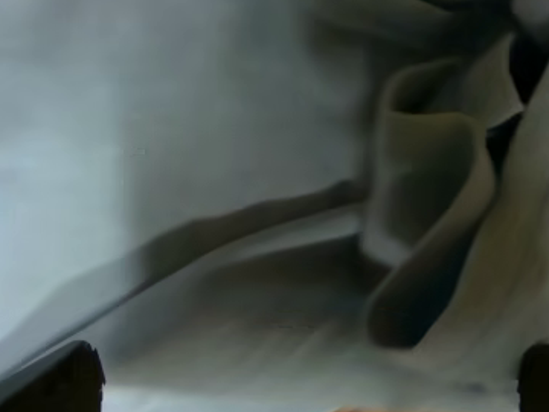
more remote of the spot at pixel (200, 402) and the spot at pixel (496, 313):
The spot at pixel (200, 402)
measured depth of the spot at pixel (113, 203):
14.6 cm
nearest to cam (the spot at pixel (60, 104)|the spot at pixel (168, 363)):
The spot at pixel (60, 104)
